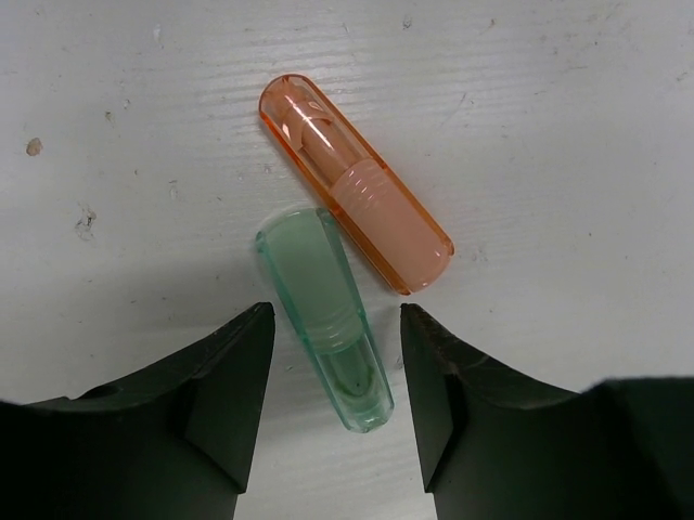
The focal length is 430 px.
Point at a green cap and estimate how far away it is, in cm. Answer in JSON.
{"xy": [299, 246], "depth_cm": 13.9}
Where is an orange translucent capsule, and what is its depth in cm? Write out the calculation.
Pixel: (408, 248)
Edge pixels: (269, 85), (434, 278)
Size in pixels = sqrt((434 - 269)**2 + (278 - 85)**2) = 254 px
Physical size ~ 8.4 cm
Distance from the camera = focal length * physical size / size in pixels = 430 * 8.4 / 254 = 14.2 cm
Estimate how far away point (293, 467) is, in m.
0.16
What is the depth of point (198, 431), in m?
0.08
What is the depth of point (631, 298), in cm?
18.0
